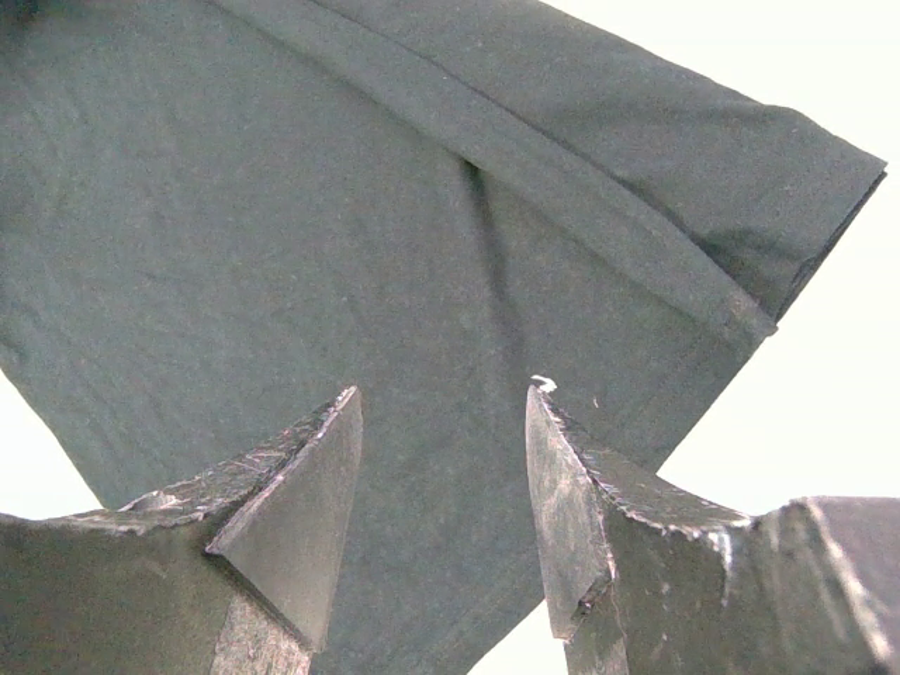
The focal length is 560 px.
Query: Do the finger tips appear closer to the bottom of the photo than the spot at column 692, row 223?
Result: Yes.
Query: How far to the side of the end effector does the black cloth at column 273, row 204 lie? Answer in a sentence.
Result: To line the gripper up with the black cloth, it needs to move 11 centimetres left.
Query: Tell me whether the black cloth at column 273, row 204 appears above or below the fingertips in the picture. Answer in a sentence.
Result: In the picture, the black cloth at column 273, row 204 is above the fingertips.
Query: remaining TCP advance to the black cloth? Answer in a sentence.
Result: Along the gripper's pointing direction, the black cloth lies ahead of the fingertips by 19 centimetres.
